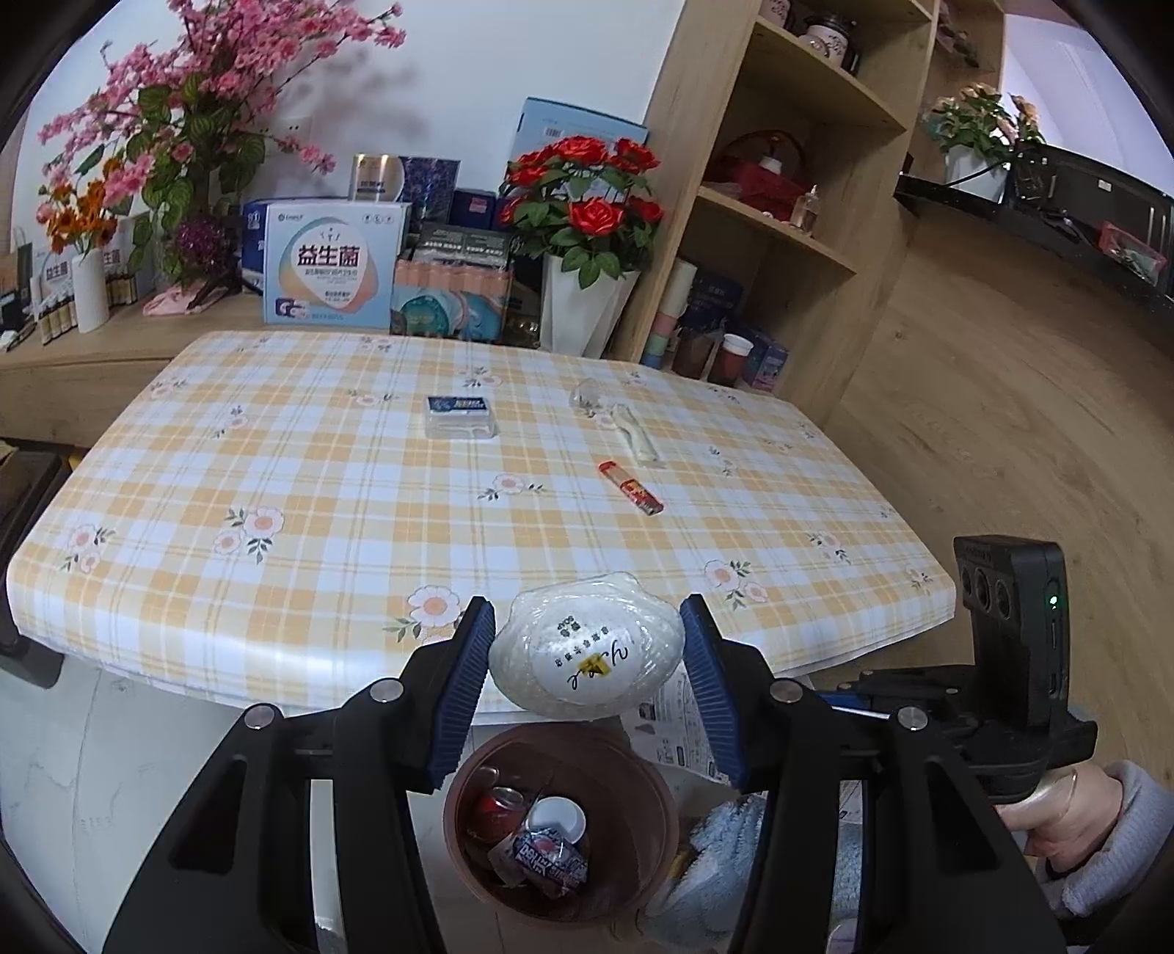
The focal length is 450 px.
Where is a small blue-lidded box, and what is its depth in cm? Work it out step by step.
Pixel: (461, 417)
Edges: (425, 417), (494, 417)
Apparent span = 494 - 425 = 69 px
Real span ≈ 7.7 cm
Distance from the camera = focal length × real span / apparent span = 450 × 7.7 / 69 = 50.2 cm
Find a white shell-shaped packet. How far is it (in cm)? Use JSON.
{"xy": [588, 646], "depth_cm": 11.2}
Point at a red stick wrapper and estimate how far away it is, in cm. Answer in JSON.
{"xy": [632, 489], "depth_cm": 48.9}
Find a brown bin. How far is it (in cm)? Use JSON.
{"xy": [646, 800], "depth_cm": 45.7}
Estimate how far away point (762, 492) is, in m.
0.573
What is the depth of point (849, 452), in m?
0.910
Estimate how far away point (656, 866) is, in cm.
37.1
